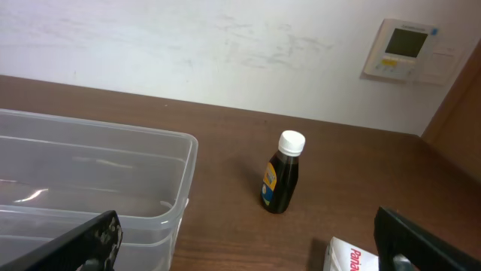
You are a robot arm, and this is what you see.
If grasping right here misses the dark bottle at 281,173, was the gripper too far to the right or left in the camera view? left
Rotating the image by a full turn, which half holds the container at 84,168, left or right? left
